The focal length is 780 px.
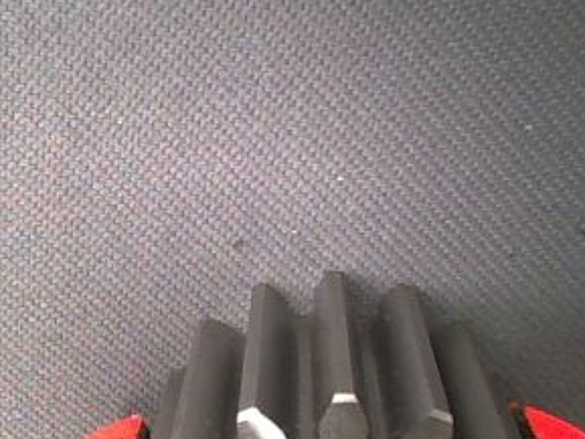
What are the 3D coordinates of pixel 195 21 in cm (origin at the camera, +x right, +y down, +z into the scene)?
(-1.0, -2.0, 8.1)

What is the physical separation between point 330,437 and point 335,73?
3.7cm

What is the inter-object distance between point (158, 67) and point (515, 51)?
3.7cm

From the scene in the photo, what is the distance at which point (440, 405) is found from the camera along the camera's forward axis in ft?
0.23

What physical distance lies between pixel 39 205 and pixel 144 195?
0.01m

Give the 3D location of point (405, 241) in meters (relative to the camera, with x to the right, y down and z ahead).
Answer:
(0.013, 0.003, 0.090)

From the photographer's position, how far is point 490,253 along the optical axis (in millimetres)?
90

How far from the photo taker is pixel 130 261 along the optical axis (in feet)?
0.30

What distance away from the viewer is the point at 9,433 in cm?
10.0

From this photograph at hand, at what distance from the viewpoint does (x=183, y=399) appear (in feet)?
0.26

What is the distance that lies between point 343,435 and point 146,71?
0.04 meters

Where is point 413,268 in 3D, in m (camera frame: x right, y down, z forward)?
(0.014, 0.006, 0.091)

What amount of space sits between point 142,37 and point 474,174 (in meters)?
0.04

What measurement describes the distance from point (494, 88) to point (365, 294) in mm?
28

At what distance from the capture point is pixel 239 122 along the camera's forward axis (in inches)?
3.33

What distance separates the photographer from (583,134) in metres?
0.09

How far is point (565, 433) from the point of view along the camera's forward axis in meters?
0.08

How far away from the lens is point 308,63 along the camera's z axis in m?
0.08
